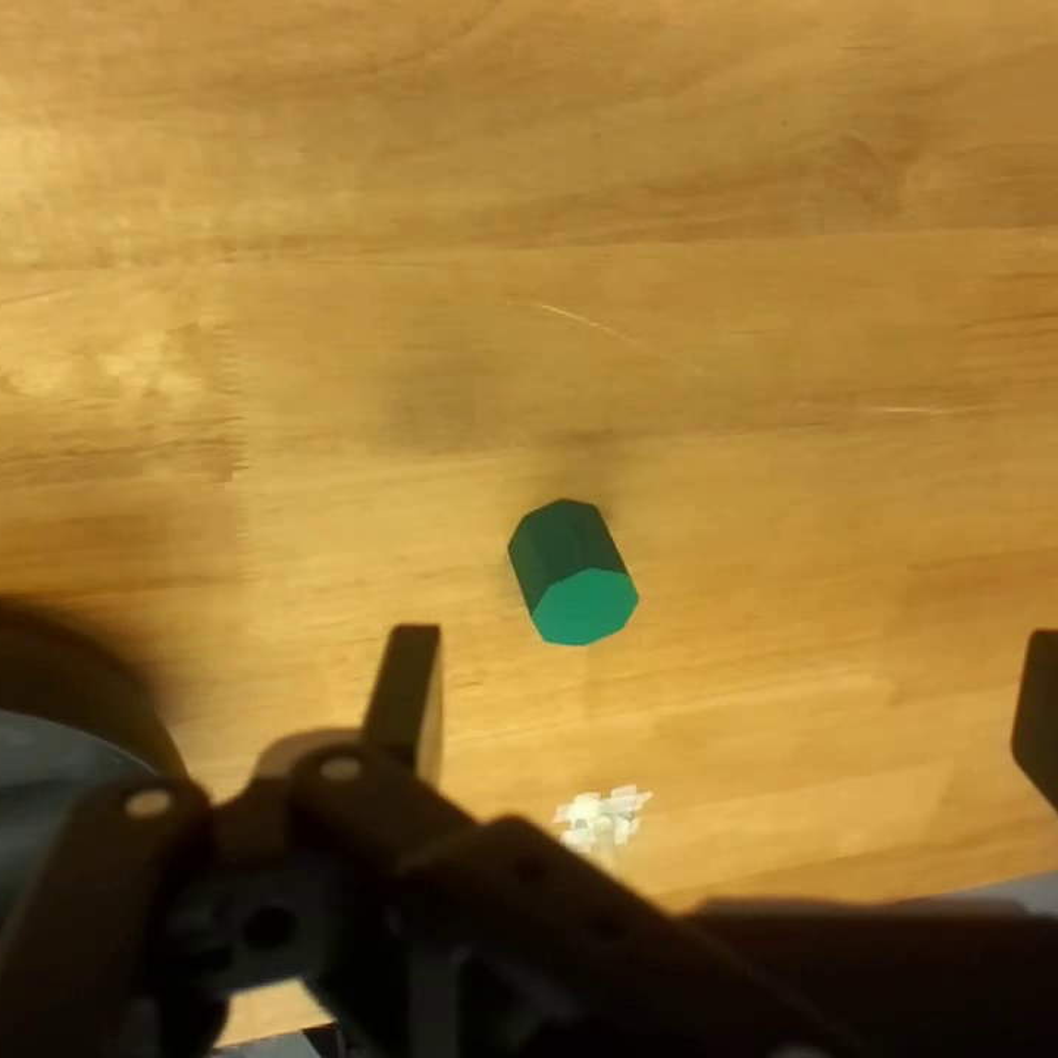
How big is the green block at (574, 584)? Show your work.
True size ≈ 5.2 cm
Edge pixels: (540, 507), (599, 639)
Size in pixels = √((599 - 540)² + (639 - 507)²) = 145 px
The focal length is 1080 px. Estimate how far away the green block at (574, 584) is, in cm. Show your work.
Distance = focal length · true size / size in pixels = 1080 · 5.2 / 145 = 38.7 cm
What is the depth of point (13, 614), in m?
0.37
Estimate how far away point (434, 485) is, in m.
0.38
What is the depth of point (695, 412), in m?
0.38
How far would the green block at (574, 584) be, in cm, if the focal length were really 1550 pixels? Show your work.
Distance = focal length · true size / size in pixels = 1550 · 5.2 / 145 = 55.6 cm
